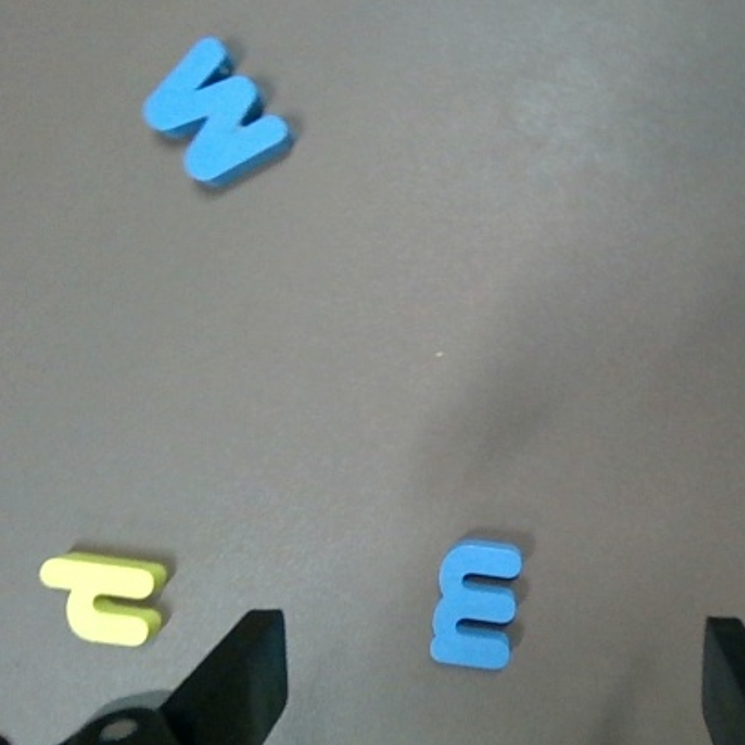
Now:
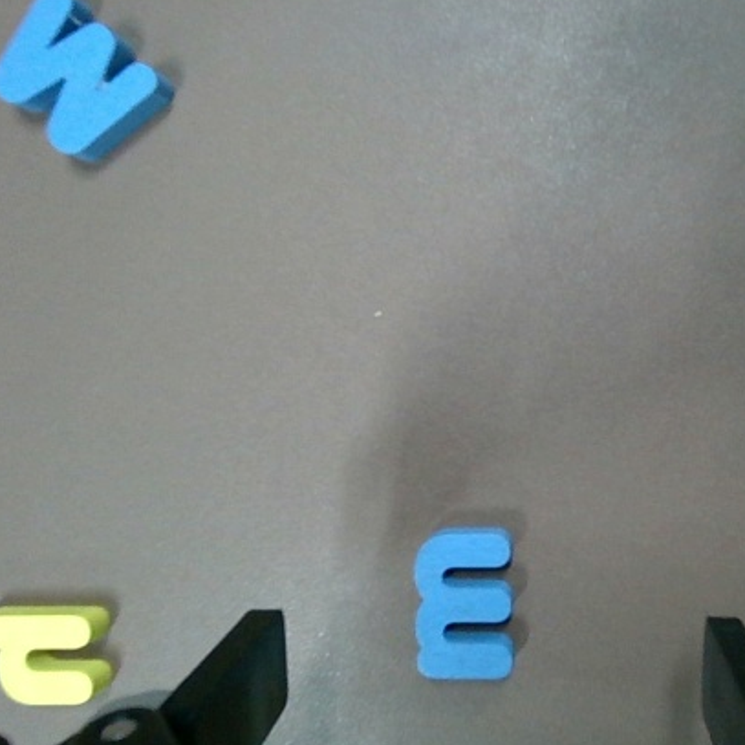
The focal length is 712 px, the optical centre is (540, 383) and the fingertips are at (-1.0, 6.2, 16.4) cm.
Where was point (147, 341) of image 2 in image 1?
[237, 346]
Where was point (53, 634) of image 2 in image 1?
[119, 583]
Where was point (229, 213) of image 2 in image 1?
[325, 247]
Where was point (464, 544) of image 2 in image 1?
[483, 555]
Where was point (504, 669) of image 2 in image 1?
[501, 661]
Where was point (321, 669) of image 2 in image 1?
[344, 644]
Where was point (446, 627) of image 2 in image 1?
[458, 621]
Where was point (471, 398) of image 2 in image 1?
[504, 424]
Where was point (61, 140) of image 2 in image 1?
[195, 167]
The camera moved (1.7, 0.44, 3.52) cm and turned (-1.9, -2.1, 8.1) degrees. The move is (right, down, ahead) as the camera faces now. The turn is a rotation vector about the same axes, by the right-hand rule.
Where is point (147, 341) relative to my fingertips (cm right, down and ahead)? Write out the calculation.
In image 1: (237, 346)
Lens distortion: small
With the camera's turn undone = (237, 346) rotated by (1.9, 2.1, -8.1) degrees = (263, 364)
Shift in x = 263 − 147 = 116 px
Pixels from centre = 263 − 540 = -277 px
Depth = (focal length × move right − pixels from centre × move ahead) / shift = (712 × 1.7 − (-277) × 3.52) / 116 = (1210.4 − (-975.04)) / 116 = 2185.44 / 116 = 18.8 cm
Right of the camera = (x − centre x) × depth / focal length = (147 − 540) × 18.8 / 712 = -10.4 cm
Down from the camera = (y − centre y) × depth / focal length = (341 − 383) × 18.8 / 712 = -1.1 cm
Offset = (right, down, depth) − fingertips = (-10.4, -1.1, 18.8) − (-1.0, 6.2, 16.4) = (-9.4, -7.3, 2.4) cm
Between the fingers? no
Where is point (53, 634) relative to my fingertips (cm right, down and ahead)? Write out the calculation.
In image 1: (119, 583)
Lens distortion: small
With the camera's turn undone = (119, 583) rotated by (1.9, 2.1, -8.1) degrees = (187, 608)
Shift in x = 187 − 53 = 134 px
Pixels from centre = 187 − 540 = -353 px
Depth = (focal length × move right − pixels from centre × move ahead) / shift = (712 × 1.7 − (-353) × 3.52) / 134 = (1210.4 − (-1242.56)) / 134 = 2452.96 / 134 = 18.3 cm
Right of the camera ≈ -12.7 cm
Down from the camera ≈ 6.5 cm
Offset = (right, down, depth) − fingertips = (-12.7, 6.5, 18.3) − (-1.0, 6.2, 16.4) = (-11.7, 0.3, 1.9) cm
Between the fingers? no
